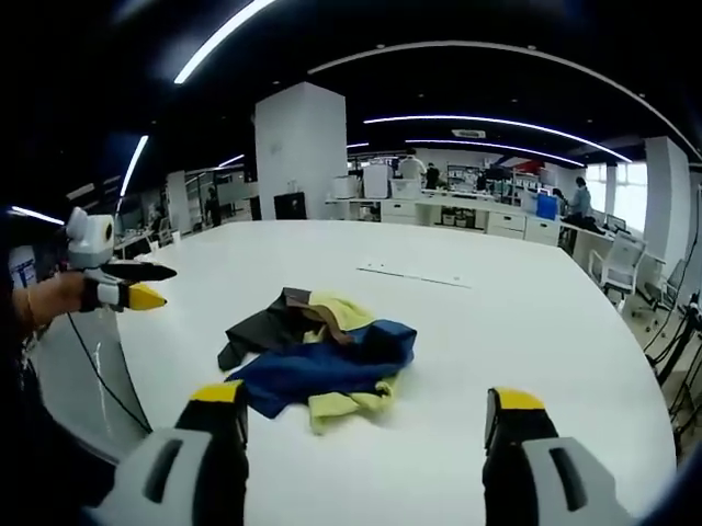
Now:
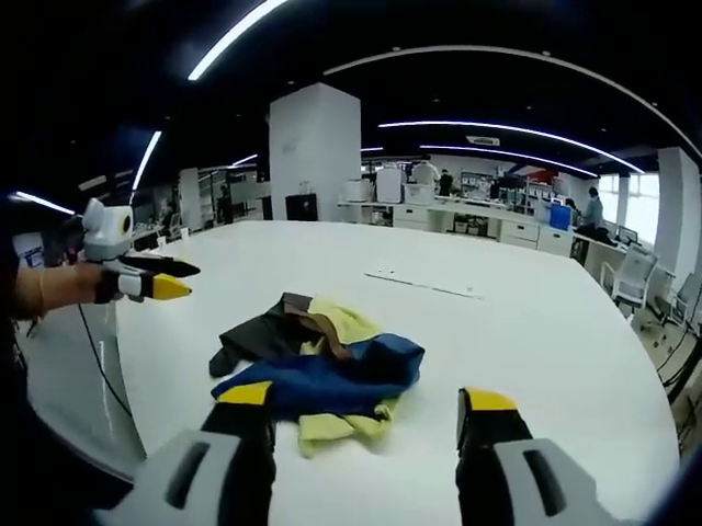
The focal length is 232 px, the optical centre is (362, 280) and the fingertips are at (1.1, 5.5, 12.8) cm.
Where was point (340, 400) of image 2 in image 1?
[344, 380]
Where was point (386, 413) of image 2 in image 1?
[386, 389]
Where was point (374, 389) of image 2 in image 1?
[373, 369]
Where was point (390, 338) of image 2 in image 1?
[385, 323]
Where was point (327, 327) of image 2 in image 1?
[328, 316]
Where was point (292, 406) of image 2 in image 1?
[300, 389]
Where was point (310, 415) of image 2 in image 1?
[319, 395]
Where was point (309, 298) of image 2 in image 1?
[308, 292]
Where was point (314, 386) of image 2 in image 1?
[320, 369]
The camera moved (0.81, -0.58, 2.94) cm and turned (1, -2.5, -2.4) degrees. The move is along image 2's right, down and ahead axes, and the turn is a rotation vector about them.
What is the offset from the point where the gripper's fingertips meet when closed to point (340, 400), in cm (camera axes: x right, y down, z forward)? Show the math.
In image 1: (344, 380)
Lens distortion: too large to triangulate
Estimated depth ~ 21.0 cm
Right of the camera ~ -2.2 cm
Down from the camera ~ 12.1 cm
Offset = (right, down, depth) - fingertips = (-2.2, 12.1, 21.0) - (1.1, 5.5, 12.8) = (-3.3, 6.6, 8.2) cm
Between the fingers? no
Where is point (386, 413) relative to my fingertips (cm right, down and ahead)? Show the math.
In image 1: (386, 389)
Lens distortion: too large to triangulate
Estimated depth ~ 19.8 cm
Right of the camera ~ 2.4 cm
Down from the camera ~ 13.0 cm
Offset = (right, down, depth) - fingertips = (2.4, 13.0, 19.8) - (1.1, 5.5, 12.8) = (1.3, 7.5, 7.0) cm
Between the fingers? no
